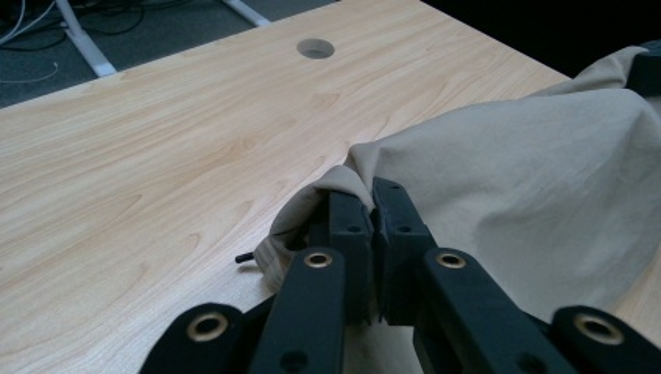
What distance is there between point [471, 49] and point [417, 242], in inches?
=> roughly 19.7 inches
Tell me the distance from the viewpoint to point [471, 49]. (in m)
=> roughly 0.492 meters
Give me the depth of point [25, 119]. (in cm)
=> roughly 32.2 centimeters
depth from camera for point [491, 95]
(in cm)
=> roughly 42.3 centimeters
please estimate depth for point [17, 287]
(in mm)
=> roughly 229 millimeters
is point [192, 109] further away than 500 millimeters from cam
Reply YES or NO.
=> NO
